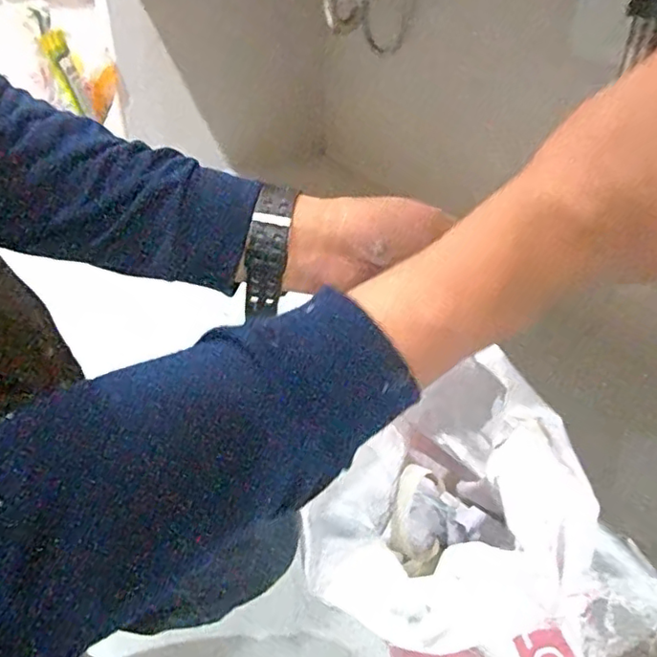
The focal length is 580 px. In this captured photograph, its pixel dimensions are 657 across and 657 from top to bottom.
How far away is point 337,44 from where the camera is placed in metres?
1.757

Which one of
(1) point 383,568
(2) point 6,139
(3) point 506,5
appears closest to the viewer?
(2) point 6,139

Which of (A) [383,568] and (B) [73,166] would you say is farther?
(A) [383,568]

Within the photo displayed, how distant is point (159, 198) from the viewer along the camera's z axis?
0.354 m

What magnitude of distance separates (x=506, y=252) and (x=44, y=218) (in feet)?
0.854

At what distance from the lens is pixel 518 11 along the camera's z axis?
4.203 feet

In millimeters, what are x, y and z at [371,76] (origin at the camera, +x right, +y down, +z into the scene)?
(125, -729, 1713)

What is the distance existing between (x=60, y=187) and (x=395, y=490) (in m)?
0.414

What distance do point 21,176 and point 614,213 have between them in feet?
0.986

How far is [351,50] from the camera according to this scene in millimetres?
1749

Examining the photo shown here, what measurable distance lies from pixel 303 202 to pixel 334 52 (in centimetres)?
159.1

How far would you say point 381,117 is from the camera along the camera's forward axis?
174.4cm

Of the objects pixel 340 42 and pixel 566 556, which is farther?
pixel 340 42

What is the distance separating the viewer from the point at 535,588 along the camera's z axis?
45.1cm

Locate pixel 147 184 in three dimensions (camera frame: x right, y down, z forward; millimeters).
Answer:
(-109, -87, 352)

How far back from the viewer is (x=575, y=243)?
8.09 inches

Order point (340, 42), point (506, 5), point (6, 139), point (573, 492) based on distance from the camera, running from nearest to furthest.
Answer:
point (6, 139), point (573, 492), point (506, 5), point (340, 42)

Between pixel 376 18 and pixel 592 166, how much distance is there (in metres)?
1.489

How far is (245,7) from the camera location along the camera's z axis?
1.801 metres

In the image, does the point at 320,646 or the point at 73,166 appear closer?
the point at 73,166

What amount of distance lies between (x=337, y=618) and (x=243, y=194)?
47.5cm

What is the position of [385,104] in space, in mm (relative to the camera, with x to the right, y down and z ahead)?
(167, -652, 1720)

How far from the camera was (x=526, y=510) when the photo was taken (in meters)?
0.445
